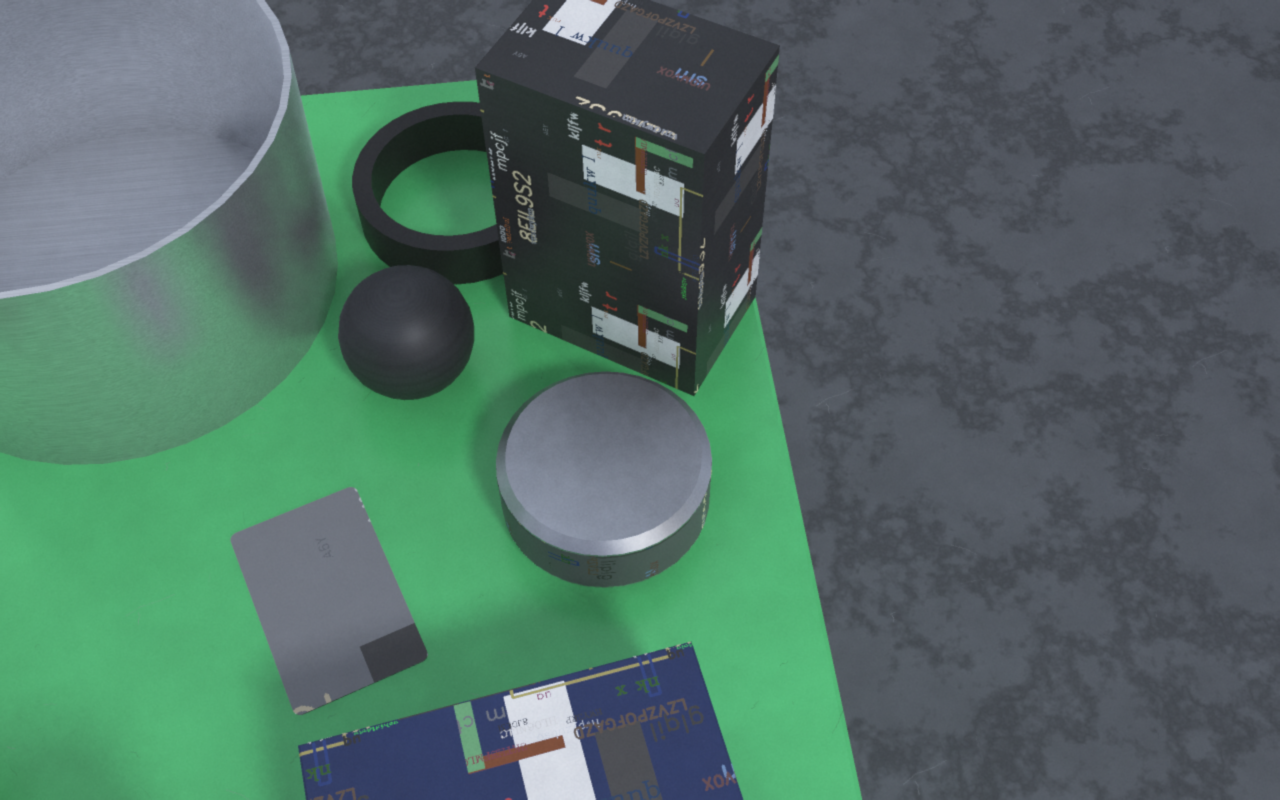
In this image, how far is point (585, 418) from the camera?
55.8cm

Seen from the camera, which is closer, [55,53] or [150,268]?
[150,268]

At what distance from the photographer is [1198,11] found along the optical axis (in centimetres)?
173.5

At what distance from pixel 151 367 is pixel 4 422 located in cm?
7.0

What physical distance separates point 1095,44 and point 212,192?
132.4cm

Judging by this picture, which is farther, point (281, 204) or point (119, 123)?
point (119, 123)

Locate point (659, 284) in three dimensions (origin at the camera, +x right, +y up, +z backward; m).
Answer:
(0.008, 0.046, -0.554)

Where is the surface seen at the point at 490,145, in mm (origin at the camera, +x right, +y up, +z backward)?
(-57, 98, -539)

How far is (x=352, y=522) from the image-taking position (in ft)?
1.874

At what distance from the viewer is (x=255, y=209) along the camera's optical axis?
537mm

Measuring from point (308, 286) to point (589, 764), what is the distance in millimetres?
263

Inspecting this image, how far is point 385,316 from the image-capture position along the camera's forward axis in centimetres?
56.3

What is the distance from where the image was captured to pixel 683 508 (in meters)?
0.535

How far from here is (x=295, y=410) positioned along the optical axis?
603 millimetres

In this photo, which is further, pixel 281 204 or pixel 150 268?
pixel 281 204

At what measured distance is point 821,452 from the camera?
137.8cm

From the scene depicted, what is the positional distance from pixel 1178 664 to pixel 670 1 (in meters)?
0.993
